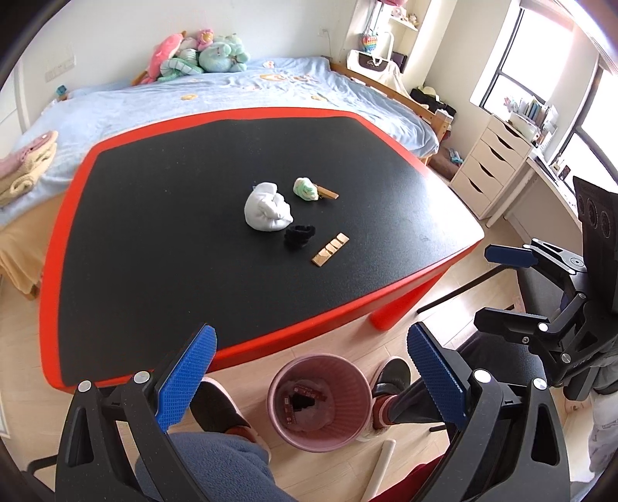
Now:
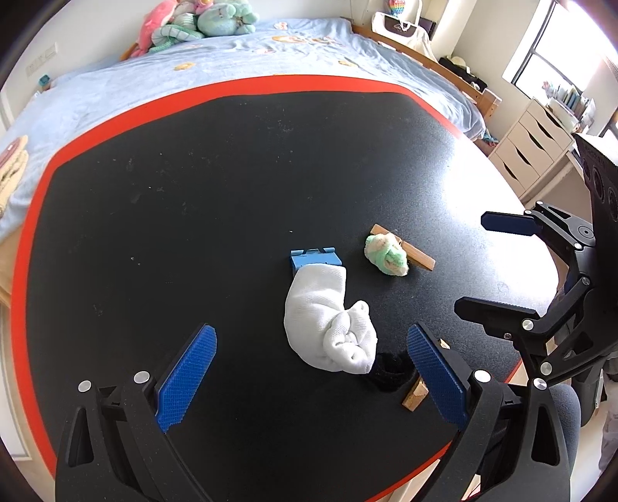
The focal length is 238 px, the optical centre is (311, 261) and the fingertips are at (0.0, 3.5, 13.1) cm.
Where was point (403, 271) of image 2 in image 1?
[314, 197]
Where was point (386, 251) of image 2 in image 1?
[303, 186]
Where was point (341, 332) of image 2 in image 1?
[268, 200]
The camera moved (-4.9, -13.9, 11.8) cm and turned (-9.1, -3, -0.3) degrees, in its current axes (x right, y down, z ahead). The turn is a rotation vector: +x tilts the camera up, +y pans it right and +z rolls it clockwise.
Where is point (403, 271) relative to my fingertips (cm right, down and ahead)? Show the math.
In image 1: (314, 197)
Lens distortion: small
Corrected for the turn = (314, 197) rotated by (9.1, 3, 0.3) degrees = (328, 154)
Parallax in y = 154 - 271 = -117 px
Pixels from centre = 154 - 261 = -107 px
Depth = (focal length * move down - pixels from centre * move ahead) / parallax = (238 * (-13.9) - (-107) * 11.8) / (-117) = (-3308.2 - (-1262.6)) / (-117) = -2045.6 / (-117) = 17.5 cm
Right of the camera ≈ 7.1 cm
Down from the camera ≈ 0.8 cm
Offset = (right, down, depth) - fingertips = (7.1, 0.8, 17.5) - (0.0, 3.5, 13.1) = (7.1, -2.7, 4.4) cm
Between the fingers? no
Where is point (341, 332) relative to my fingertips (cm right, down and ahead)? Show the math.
In image 1: (268, 200)
Lens distortion: small
Corrected for the turn = (268, 200) rotated by (9.1, 3, 0.3) degrees = (279, 158)
Parallax in y = 158 - 332 = -174 px
Pixels from centre = 158 - 261 = -103 px
Depth = (focal length * move down - pixels from centre * move ahead) / parallax = (238 * (-13.9) - (-103) * 11.8) / (-174) = (-3308.2 - (-1215.4)) / (-174) = -2092.8 / (-174) = 12.0 cm
Right of the camera = (x - centre x) * depth / focal length = (341 - 311) * 12.0 / 238 = 1.5 cm
Down from the camera = (y - centre y) * depth / focal length = (332 - 261) * 12.0 / 238 = 3.6 cm
Offset = (right, down, depth) - fingertips = (1.5, 3.6, 12.0) - (0.0, 3.5, 13.1) = (1.5, 0.1, -1.1) cm
Between the fingers? yes
